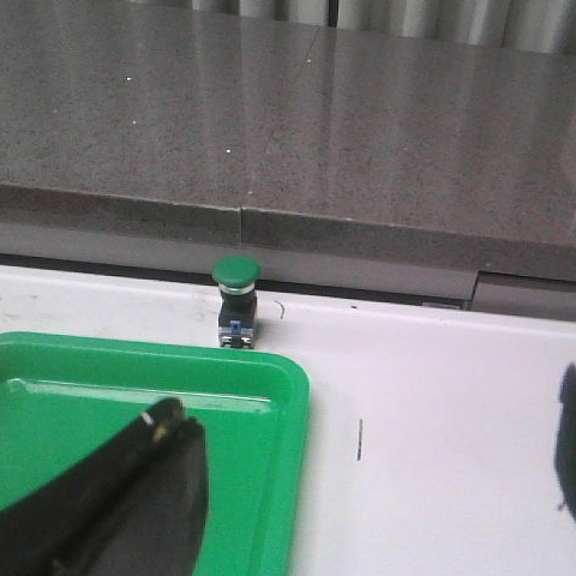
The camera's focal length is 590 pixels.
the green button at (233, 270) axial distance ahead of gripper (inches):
13.9
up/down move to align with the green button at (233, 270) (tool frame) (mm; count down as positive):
95
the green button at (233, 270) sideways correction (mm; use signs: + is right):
-113
